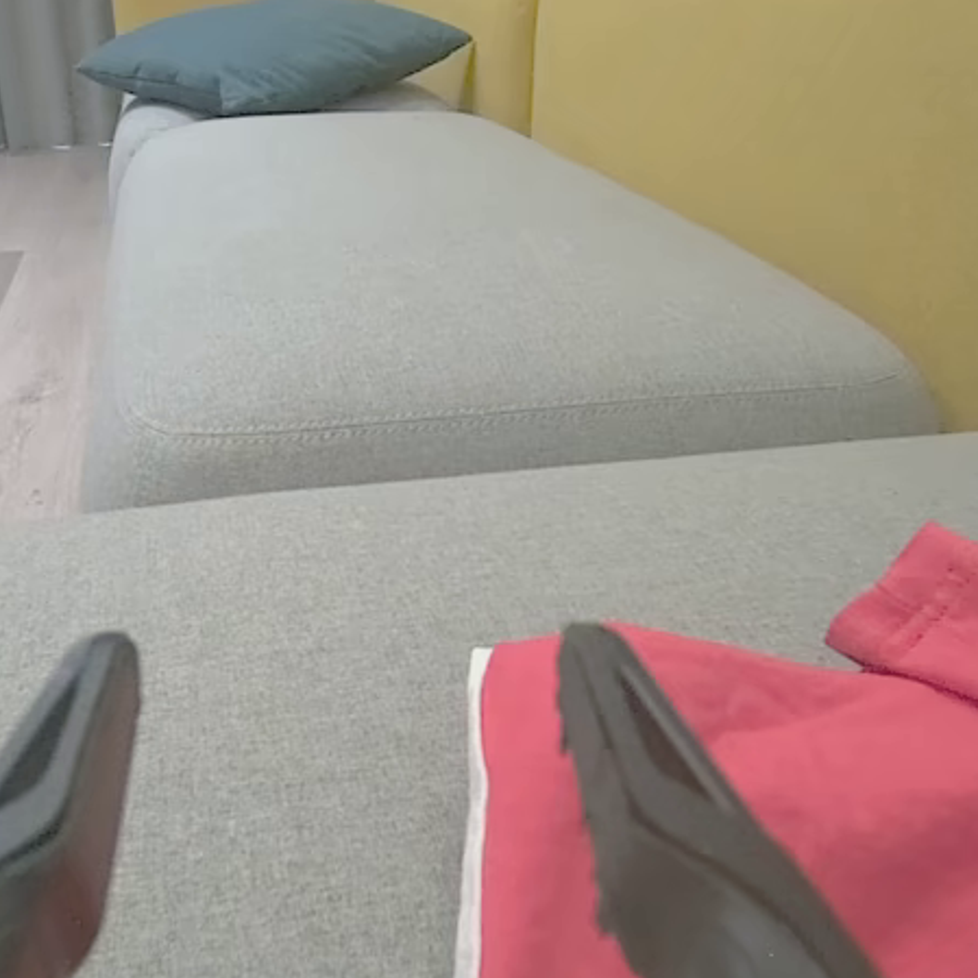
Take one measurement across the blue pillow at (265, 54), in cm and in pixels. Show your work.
True size ~ 65.9 cm
Edges: (80, 73), (467, 34)
Size in pixels = sqrt((467 - 80)**2 + (73 - 34)**2) = 389 px
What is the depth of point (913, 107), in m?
0.758
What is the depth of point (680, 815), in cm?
8.1
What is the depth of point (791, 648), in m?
0.340
